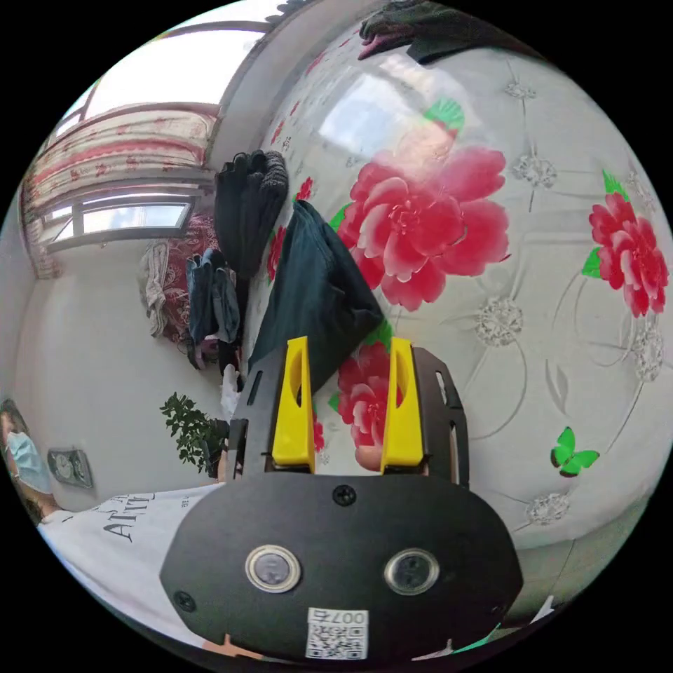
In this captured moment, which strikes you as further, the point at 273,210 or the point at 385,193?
the point at 273,210

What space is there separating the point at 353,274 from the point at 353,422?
8.38 inches

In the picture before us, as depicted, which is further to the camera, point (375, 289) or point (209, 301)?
point (209, 301)

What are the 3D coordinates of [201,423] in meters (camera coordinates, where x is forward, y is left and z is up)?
(1.042, 0.849, -0.516)

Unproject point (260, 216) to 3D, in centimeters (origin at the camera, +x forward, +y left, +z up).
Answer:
(53.4, 23.5, 40.5)

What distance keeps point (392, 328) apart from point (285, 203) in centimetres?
52.2

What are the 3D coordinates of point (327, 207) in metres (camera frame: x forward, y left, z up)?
(0.313, 0.011, 0.247)

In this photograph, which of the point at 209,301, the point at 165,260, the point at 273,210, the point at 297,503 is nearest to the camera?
the point at 297,503

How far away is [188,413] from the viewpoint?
3.337 ft

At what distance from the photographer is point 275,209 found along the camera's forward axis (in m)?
0.517

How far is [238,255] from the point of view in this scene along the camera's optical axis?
0.655 metres

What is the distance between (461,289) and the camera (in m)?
0.150

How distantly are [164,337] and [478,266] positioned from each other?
7.047 feet

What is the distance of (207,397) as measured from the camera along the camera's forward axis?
1.494 meters

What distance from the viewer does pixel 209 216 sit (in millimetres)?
1447

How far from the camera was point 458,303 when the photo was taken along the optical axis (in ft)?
0.504

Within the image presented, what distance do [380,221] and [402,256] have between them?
64 mm

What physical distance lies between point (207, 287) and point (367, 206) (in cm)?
79.0

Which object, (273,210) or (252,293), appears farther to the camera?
(252,293)

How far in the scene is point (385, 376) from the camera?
0.771ft

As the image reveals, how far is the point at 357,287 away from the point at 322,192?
0.844 feet

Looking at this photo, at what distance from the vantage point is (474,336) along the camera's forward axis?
14.3 centimetres

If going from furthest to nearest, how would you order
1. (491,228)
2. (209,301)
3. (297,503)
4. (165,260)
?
(165,260), (209,301), (491,228), (297,503)
